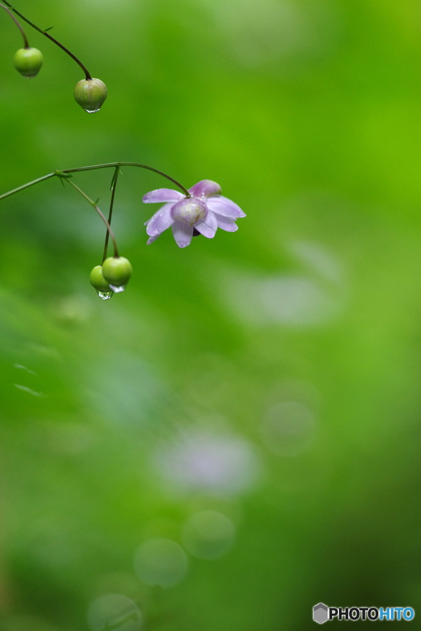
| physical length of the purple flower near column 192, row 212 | 3.6 cm |
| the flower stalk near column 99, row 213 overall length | 2.9 cm |
